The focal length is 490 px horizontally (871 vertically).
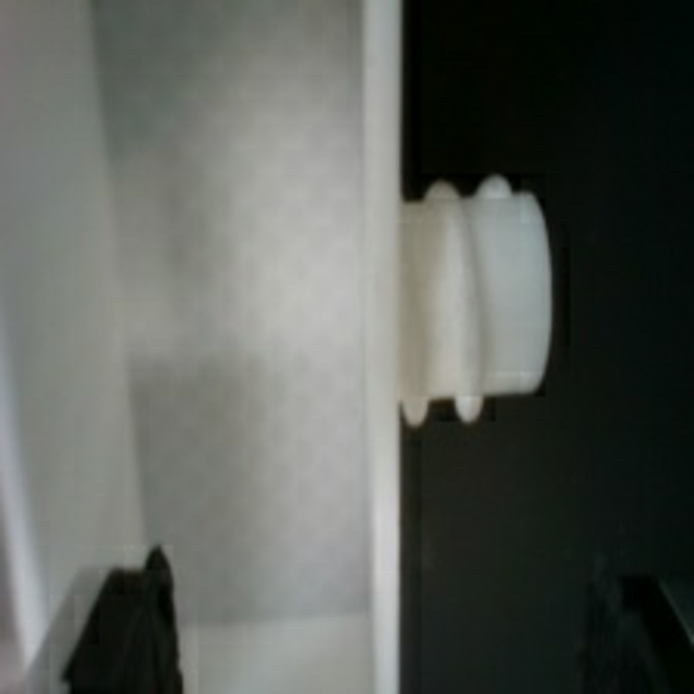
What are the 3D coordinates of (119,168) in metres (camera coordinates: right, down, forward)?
(-0.053, -0.022, 0.113)

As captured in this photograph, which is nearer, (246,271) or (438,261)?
(438,261)

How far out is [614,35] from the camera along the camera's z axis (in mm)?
109

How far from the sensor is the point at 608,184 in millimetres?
116

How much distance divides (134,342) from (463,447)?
8.4 centimetres

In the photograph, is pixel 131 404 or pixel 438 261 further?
pixel 131 404

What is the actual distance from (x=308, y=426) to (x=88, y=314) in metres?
0.052

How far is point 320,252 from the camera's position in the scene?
0.384 ft

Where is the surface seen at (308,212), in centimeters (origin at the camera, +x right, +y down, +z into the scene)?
(-1.0, -1.7, 11.5)

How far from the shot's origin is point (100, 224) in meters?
0.110

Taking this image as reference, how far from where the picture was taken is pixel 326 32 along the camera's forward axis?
108mm

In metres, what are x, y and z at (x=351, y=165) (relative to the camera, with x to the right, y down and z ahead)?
(0.000, -0.023, 0.114)

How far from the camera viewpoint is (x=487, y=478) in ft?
0.425

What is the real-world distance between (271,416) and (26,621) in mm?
56

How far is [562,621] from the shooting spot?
0.138 metres

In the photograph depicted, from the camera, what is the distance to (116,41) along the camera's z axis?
10.8cm

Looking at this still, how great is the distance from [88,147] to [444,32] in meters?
0.079

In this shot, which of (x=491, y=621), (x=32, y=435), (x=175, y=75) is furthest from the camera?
(x=491, y=621)

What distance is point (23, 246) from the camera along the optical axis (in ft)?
0.268

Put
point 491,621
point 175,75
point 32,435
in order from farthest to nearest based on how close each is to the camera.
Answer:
point 491,621 → point 175,75 → point 32,435

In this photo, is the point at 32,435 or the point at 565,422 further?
the point at 565,422

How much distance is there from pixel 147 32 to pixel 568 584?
133 mm

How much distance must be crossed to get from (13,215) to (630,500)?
5.67 inches
